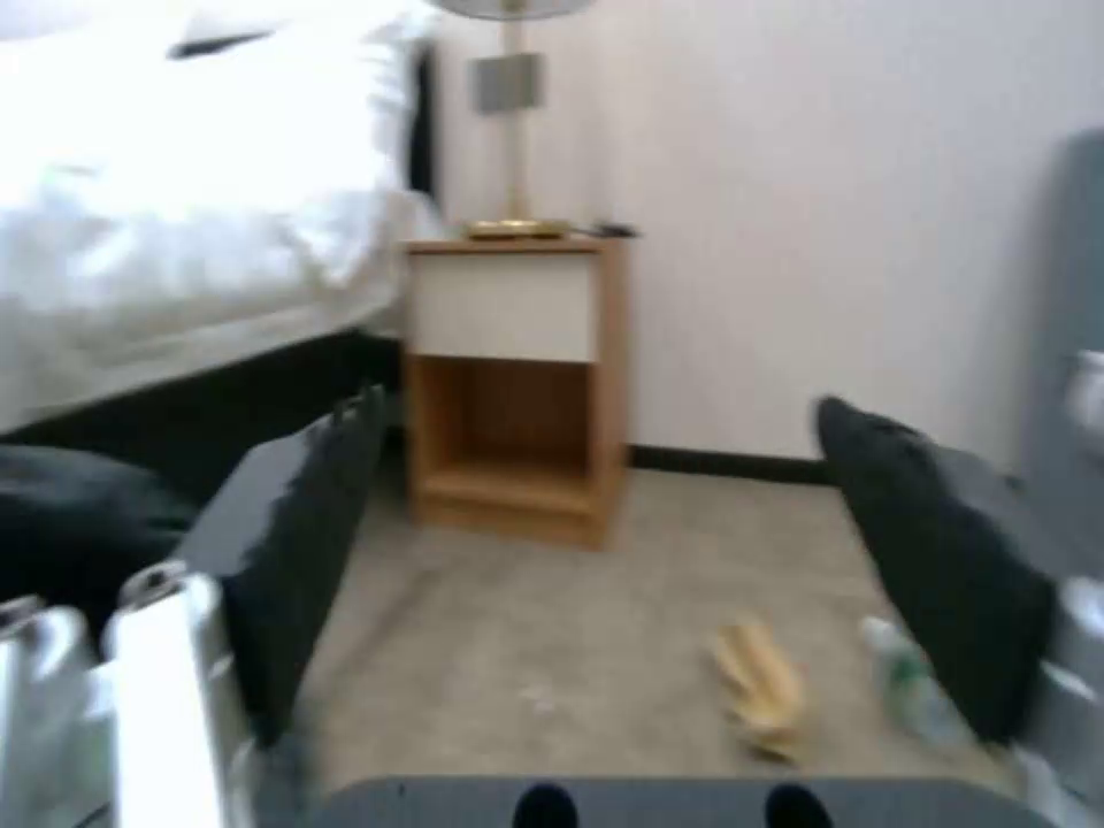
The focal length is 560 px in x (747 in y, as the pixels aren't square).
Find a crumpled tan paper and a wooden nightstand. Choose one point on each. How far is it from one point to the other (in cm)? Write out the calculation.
Crumpled tan paper: pixel (760, 688), depth ≈ 67.6 cm
Wooden nightstand: pixel (516, 381), depth ≈ 138.2 cm
Offset in the image plane ≈ 46.3 cm
Depth offset = 138.2 - 67.6 = 70.6 cm
Total distance = √(offset in the image plane² + depth offset²) = √(46.3² + 70.6²) = 84.4 cm
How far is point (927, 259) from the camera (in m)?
1.17
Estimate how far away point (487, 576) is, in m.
1.01
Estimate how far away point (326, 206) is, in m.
0.85
